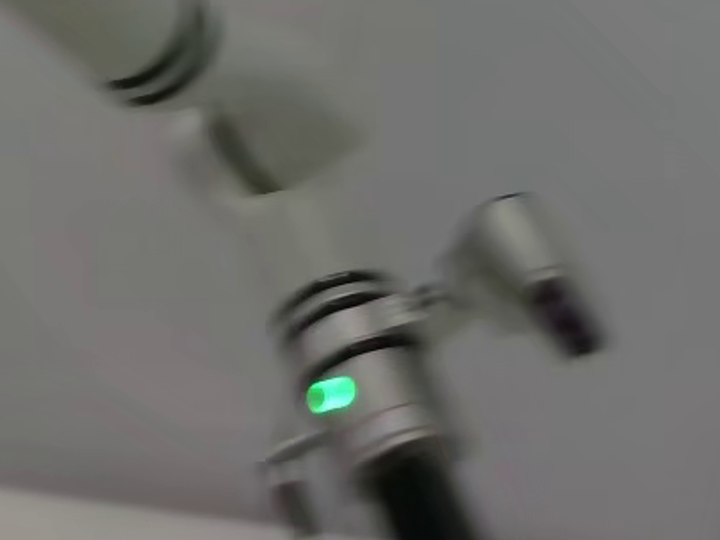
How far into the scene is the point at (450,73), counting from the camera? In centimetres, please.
71.4
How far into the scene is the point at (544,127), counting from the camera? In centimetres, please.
72.3
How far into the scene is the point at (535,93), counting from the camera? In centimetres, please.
71.8
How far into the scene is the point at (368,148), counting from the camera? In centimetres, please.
72.2
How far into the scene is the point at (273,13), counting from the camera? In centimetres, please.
70.1
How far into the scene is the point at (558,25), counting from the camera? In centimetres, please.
71.1
